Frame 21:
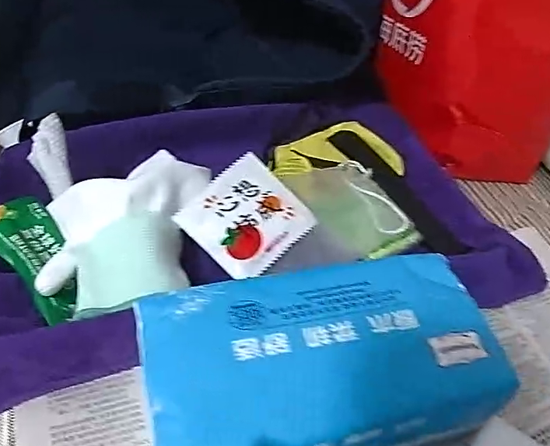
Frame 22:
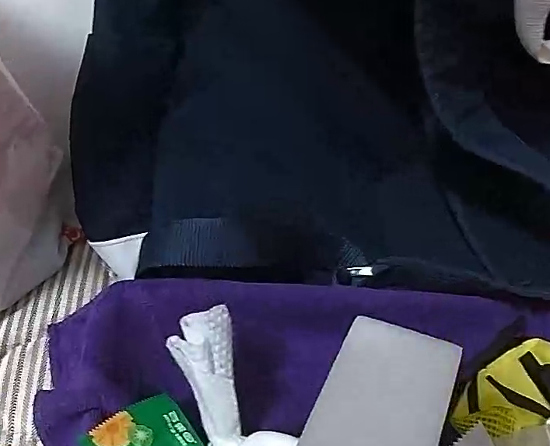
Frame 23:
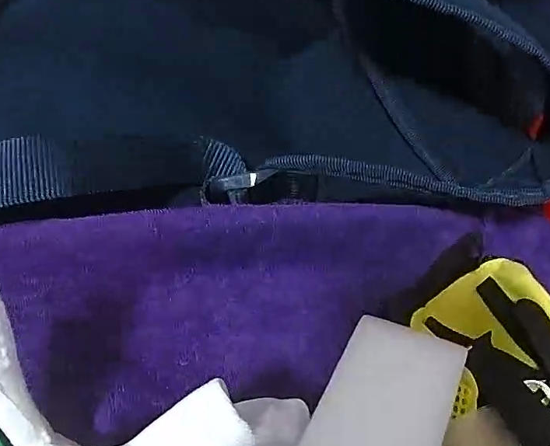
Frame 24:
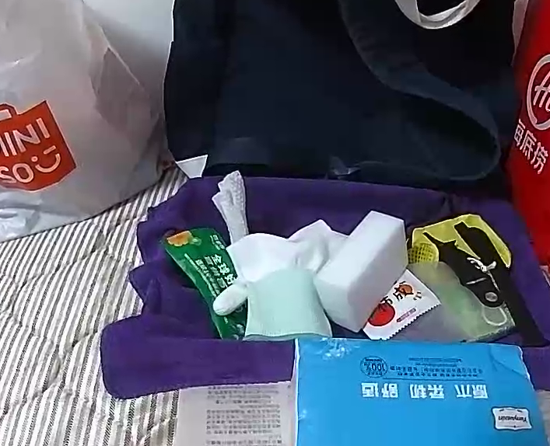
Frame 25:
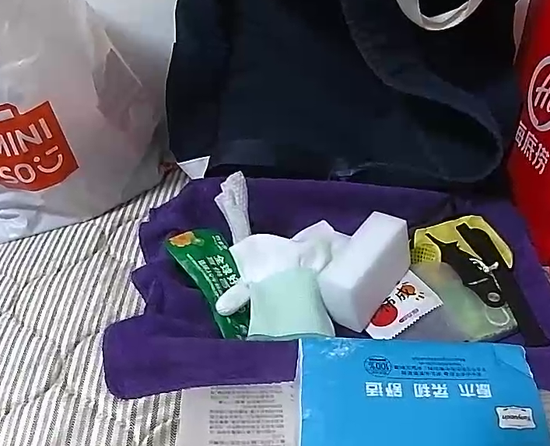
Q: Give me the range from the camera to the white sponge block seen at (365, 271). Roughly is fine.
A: approx. 33 cm
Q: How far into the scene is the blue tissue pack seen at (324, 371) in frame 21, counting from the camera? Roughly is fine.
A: approx. 17 cm
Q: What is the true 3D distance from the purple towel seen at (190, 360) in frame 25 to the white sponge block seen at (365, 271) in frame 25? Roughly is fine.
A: approx. 14 cm
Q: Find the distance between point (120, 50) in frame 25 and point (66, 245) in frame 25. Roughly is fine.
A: approx. 24 cm
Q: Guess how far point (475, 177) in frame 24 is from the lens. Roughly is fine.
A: approx. 42 cm
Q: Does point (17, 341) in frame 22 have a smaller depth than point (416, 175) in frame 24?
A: yes
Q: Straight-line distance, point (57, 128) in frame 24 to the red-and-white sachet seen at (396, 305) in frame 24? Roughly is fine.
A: approx. 33 cm
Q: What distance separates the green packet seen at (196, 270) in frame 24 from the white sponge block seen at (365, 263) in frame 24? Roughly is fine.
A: approx. 13 cm
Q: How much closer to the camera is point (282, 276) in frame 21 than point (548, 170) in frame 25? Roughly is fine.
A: 21 cm
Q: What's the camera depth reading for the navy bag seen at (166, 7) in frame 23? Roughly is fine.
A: approx. 22 cm
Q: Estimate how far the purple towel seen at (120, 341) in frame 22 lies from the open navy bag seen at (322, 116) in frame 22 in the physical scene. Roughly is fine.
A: approx. 19 cm
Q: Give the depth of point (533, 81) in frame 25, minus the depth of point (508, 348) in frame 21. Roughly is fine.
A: 20 cm
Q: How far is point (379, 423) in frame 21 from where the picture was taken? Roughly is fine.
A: approx. 16 cm
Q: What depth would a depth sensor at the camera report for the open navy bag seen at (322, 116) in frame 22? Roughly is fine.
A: approx. 32 cm
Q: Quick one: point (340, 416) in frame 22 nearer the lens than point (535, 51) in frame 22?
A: yes
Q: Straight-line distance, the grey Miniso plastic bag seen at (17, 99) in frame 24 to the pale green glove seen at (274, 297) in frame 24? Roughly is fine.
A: approx. 27 cm
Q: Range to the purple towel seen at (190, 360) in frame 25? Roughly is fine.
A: approx. 31 cm
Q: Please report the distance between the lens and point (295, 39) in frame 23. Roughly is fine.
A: approx. 25 cm
